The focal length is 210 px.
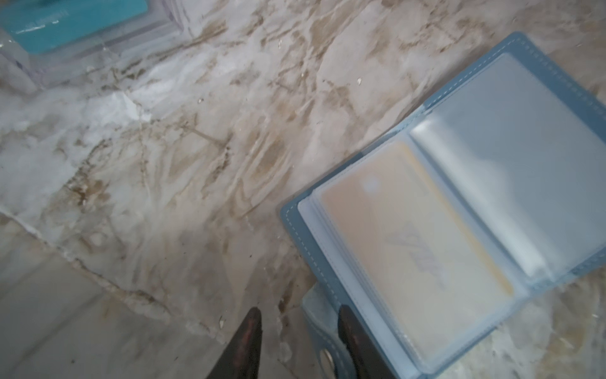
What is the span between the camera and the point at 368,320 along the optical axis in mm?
99

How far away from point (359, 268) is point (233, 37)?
155 millimetres

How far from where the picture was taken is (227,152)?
4.98 inches

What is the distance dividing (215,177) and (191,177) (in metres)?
0.015

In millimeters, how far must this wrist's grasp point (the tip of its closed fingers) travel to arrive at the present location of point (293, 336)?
18

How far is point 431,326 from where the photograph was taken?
0.098 meters

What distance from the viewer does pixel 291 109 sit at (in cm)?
13.0

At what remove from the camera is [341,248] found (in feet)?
0.345

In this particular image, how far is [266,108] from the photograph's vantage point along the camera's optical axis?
0.429 feet

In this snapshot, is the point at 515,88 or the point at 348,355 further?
the point at 515,88

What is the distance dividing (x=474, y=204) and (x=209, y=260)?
13.8 centimetres

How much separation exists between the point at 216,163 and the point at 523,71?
17.2cm

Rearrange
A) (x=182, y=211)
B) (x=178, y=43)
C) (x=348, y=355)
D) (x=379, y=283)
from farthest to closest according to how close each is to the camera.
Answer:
1. (x=178, y=43)
2. (x=182, y=211)
3. (x=379, y=283)
4. (x=348, y=355)

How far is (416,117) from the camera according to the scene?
0.119m

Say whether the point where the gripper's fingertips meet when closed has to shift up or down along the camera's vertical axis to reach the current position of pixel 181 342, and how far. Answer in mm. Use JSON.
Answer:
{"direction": "down", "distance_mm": 19}

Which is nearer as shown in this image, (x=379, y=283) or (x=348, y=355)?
(x=348, y=355)

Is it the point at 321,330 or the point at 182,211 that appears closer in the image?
the point at 321,330

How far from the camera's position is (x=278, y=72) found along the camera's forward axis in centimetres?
13.5

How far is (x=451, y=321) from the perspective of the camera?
9.9cm

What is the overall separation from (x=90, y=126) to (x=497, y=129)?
234 millimetres

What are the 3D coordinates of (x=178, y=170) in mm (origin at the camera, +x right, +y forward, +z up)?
(-71, 126, 15)

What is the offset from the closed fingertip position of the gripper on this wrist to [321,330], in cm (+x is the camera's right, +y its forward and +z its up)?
(1.0, 0.0, -0.6)

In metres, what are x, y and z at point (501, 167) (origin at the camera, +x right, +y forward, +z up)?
(0.100, 0.105, 0.014)

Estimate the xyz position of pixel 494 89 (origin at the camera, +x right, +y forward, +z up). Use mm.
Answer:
(103, 112, 53)

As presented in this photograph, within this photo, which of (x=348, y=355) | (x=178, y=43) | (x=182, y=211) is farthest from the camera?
(x=178, y=43)

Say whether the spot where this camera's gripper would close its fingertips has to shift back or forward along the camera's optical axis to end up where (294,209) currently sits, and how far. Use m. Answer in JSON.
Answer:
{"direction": "forward", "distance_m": 0.019}

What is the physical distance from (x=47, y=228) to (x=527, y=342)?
260 mm
